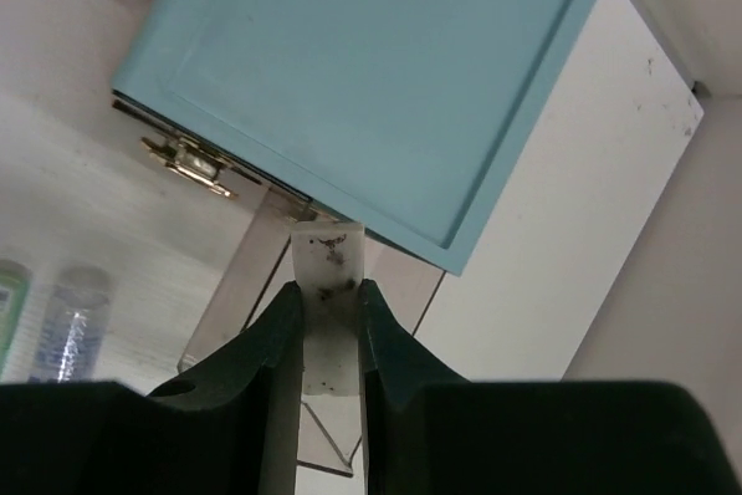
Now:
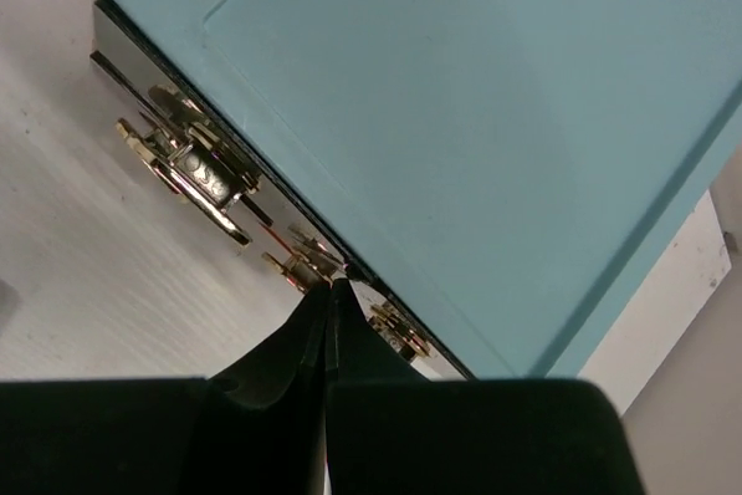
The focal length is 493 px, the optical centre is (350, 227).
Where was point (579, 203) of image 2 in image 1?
[445, 113]
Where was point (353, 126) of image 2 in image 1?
[268, 113]
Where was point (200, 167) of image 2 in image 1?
[195, 159]
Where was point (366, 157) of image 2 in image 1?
[281, 128]
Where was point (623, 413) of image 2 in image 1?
[624, 265]
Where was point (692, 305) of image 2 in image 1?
[671, 156]
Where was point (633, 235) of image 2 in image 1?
[499, 123]
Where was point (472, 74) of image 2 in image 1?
[335, 58]
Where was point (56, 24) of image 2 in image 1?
[80, 84]
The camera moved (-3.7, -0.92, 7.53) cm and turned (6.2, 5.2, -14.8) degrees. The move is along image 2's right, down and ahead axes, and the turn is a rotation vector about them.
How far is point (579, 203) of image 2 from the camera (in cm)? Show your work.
Match in image 1: (445, 113)
Lens distortion: small
Without the rotation = (445, 113) rotated by (-6.2, -5.2, 14.8) degrees = (417, 190)
Shift in x = 417 - 579 = -162 px
Pixels from centre = 417 - 350 = 67 px
Depth = (focal length * move right - pixels from centre * move ahead) / shift = (493 * (-3.7) - 67 * 7.53) / (-162) = (-1824.1 - 504.51) / (-162) = -2328.61 / (-162) = 14.4 cm
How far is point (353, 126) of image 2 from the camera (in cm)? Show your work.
Match in image 1: (268, 113)
Lens distortion: small
Without the rotation = (268, 113) rotated by (-6.2, -5.2, 14.8) degrees = (249, 143)
Shift in x = 249 - 353 = -104 px
Pixels from centre = 249 - 350 = -101 px
Depth = (focal length * move right - pixels from centre * move ahead) / shift = (493 * (-3.7) - (-101) * 7.53) / (-104) = (-1824.1 - (-760.53)) / (-104) = -1063.57 / (-104) = 10.2 cm
